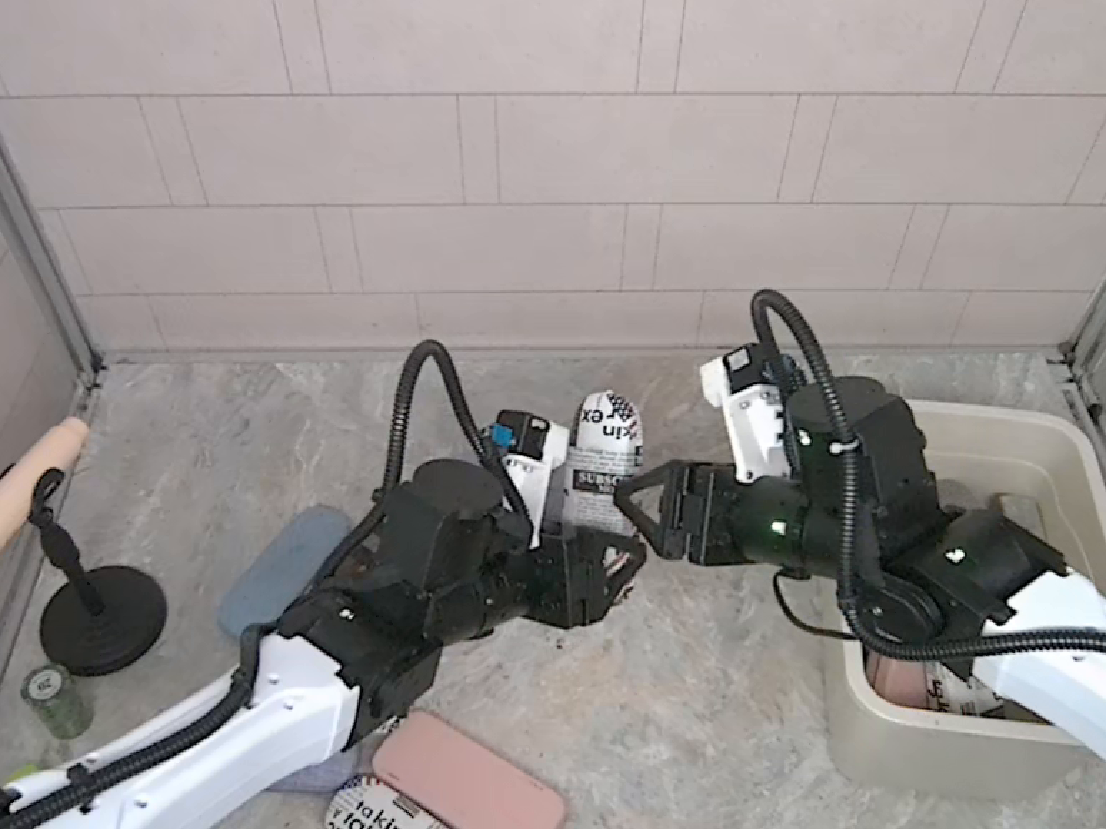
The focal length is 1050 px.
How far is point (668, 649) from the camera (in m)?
0.983
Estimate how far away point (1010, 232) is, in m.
1.146
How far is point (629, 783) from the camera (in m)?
0.899
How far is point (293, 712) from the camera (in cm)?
54.3
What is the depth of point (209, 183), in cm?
108.6
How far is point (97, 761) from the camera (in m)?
0.480
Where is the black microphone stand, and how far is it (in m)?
(93, 625), 0.965 m
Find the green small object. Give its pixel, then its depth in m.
(60, 699), 0.873 m
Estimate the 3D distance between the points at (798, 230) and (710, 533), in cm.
57.8
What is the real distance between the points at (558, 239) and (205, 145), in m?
0.373
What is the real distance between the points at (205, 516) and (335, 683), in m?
0.558
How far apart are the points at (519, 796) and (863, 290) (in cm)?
69.6
